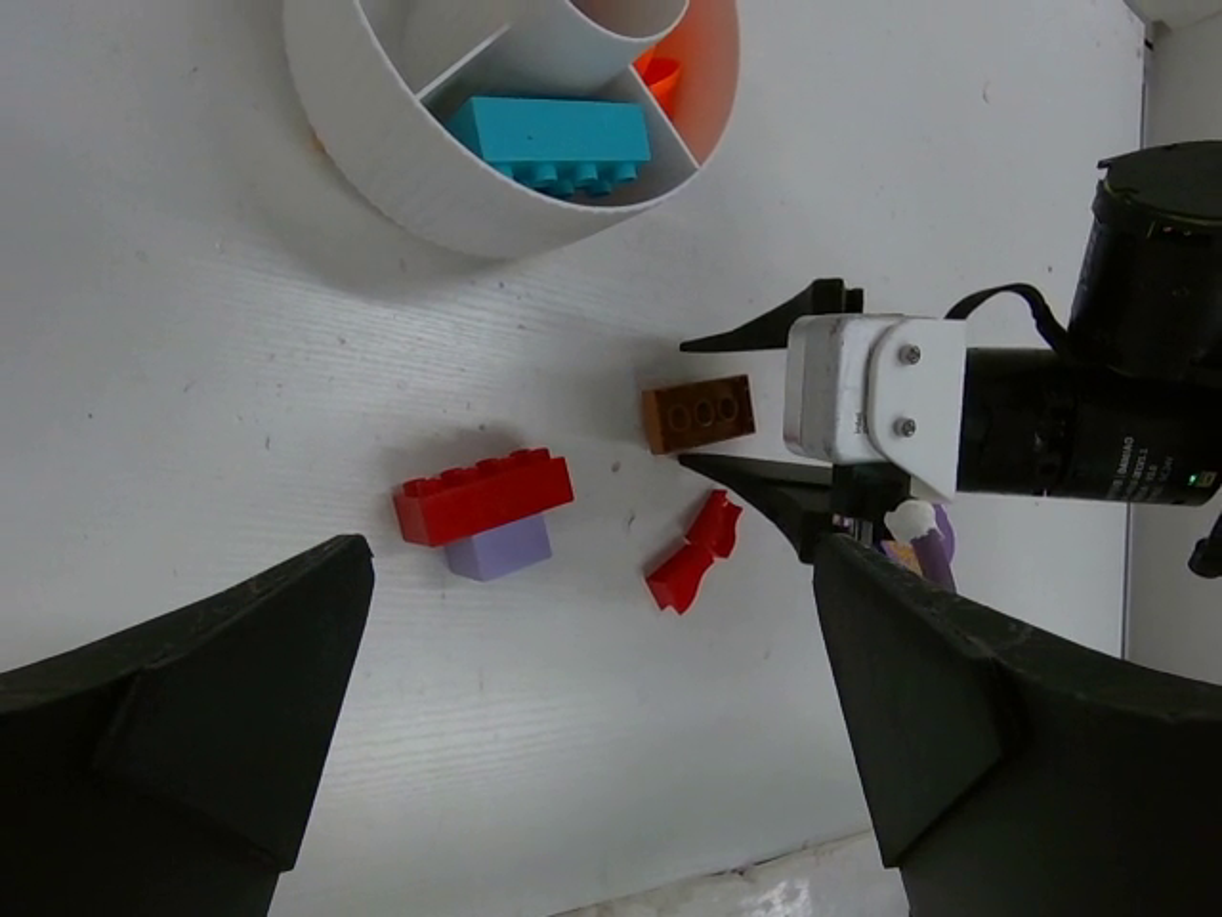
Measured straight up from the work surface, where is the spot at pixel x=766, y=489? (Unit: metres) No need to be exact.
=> 0.07m
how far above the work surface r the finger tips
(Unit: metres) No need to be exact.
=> 0.17m
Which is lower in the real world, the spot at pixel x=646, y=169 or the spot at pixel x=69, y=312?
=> the spot at pixel x=69, y=312
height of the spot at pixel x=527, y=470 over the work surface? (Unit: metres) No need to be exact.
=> 0.03m
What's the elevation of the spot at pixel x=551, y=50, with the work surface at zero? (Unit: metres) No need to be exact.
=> 0.10m
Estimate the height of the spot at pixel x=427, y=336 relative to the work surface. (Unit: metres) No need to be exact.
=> 0.00m
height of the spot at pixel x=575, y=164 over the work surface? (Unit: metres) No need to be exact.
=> 0.09m
